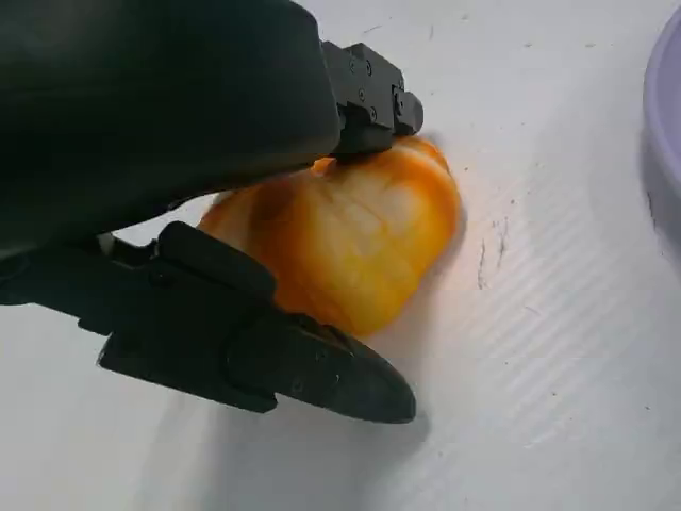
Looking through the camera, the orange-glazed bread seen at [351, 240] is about 12.8 centimetres away.
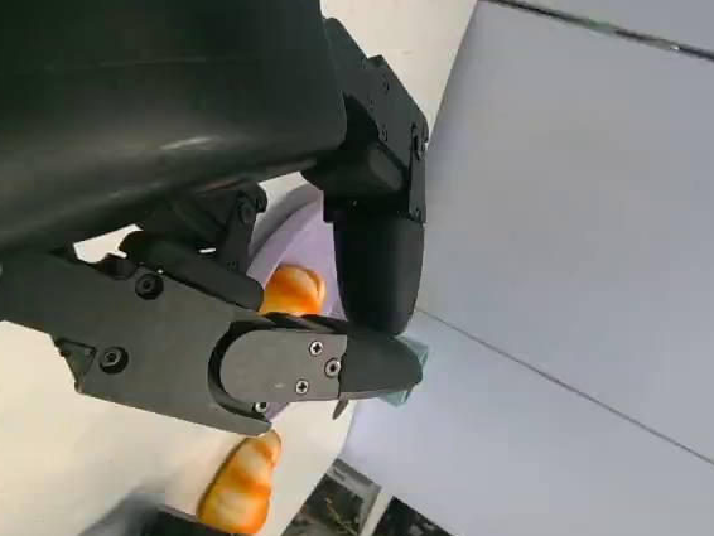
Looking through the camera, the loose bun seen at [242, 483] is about 42.9 centimetres away.
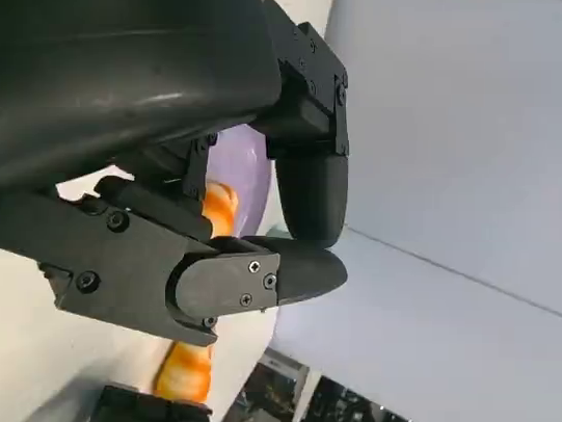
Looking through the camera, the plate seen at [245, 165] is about 46.0 centimetres away.
